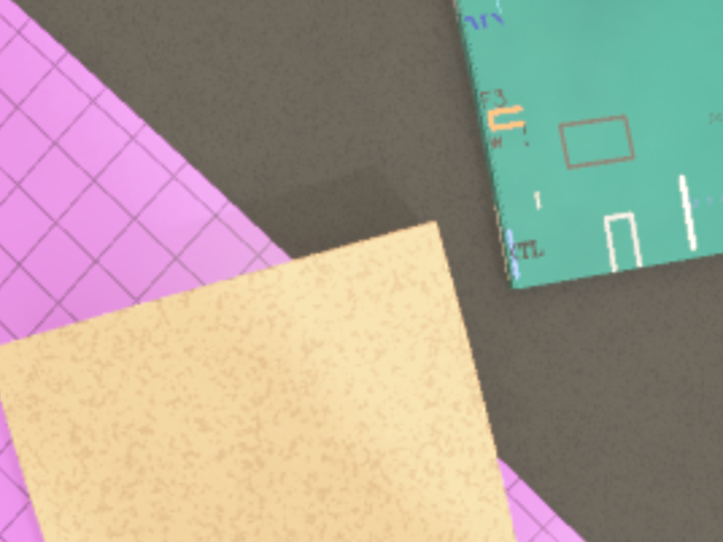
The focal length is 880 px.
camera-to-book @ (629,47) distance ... 33.8 cm
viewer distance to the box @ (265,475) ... 30.6 cm
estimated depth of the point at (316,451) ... 30.7 cm
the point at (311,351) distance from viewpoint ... 30.8 cm
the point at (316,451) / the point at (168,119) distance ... 14.0 cm
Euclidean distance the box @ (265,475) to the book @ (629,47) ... 21.8 cm
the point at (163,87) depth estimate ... 33.7 cm
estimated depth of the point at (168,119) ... 33.7 cm
